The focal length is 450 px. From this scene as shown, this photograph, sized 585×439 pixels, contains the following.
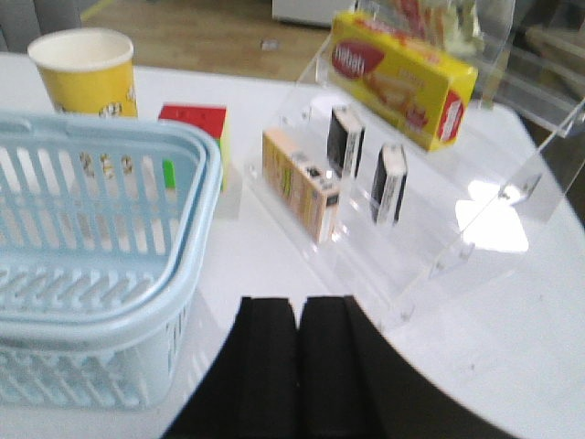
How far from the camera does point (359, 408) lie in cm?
7.8

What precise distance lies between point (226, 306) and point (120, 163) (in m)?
0.184

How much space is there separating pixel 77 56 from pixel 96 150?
0.733 feet

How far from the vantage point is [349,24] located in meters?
0.512

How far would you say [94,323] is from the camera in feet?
0.817

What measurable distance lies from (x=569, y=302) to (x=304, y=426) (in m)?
0.557

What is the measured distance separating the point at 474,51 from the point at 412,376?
0.455m

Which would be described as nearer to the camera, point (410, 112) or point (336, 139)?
point (410, 112)

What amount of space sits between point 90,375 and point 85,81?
341mm

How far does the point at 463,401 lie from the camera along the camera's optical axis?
1.398ft

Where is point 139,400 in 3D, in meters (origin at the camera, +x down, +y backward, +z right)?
(0.154, -0.365, -0.121)

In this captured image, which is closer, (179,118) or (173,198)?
(173,198)

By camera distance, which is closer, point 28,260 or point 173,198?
point 173,198

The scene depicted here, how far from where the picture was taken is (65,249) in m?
0.494

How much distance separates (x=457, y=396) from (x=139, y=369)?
294 millimetres

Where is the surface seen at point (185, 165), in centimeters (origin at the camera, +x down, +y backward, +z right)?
(-4.0, -41.2, -9.6)

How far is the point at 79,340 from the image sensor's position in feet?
0.804

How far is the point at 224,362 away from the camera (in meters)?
0.087

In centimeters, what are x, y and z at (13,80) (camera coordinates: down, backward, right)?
(-23.2, -82.3, -50.1)

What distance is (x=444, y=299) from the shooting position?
1.689 ft

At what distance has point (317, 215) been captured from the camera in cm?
52.9

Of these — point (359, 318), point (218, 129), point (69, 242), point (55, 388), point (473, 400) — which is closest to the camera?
point (359, 318)

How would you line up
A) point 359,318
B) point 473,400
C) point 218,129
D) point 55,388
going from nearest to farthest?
point 359,318
point 55,388
point 473,400
point 218,129
